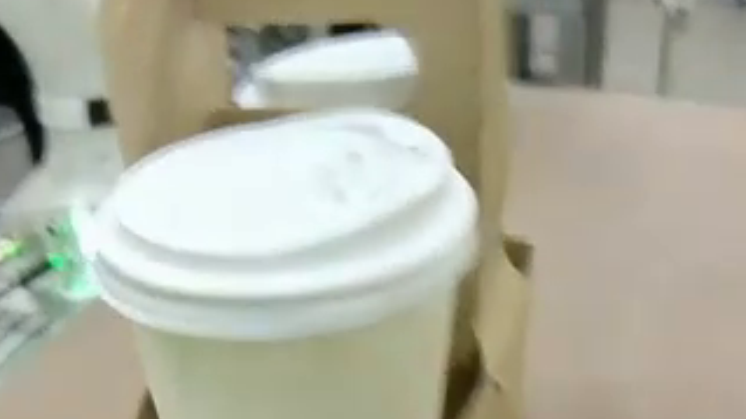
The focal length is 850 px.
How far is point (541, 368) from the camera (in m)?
0.409
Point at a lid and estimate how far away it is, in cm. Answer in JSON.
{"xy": [314, 223], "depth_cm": 16.9}
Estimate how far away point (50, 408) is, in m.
0.407
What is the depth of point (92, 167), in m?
0.717
